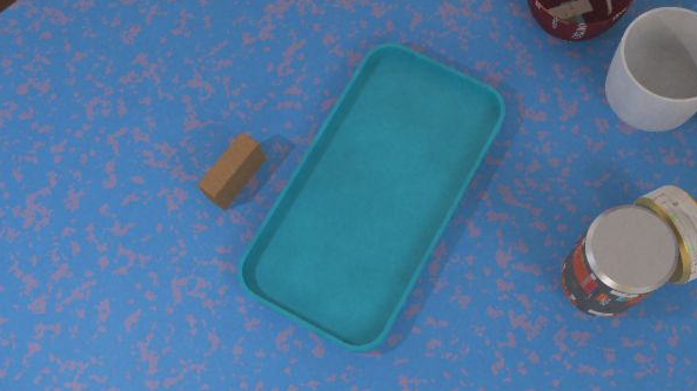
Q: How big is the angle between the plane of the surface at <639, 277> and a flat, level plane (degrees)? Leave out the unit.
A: 0
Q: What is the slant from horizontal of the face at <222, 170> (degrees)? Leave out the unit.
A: 0
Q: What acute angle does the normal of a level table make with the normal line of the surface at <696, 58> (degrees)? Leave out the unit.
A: 87
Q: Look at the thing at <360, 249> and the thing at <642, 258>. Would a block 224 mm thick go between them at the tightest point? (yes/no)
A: No
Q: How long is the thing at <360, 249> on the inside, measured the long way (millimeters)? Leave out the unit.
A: 284
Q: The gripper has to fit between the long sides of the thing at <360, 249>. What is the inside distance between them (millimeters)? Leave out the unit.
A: 145
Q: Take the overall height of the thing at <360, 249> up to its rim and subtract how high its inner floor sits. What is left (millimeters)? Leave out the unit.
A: 15
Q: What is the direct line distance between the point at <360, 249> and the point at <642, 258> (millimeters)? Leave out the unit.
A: 256
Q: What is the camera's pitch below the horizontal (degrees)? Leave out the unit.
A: 70
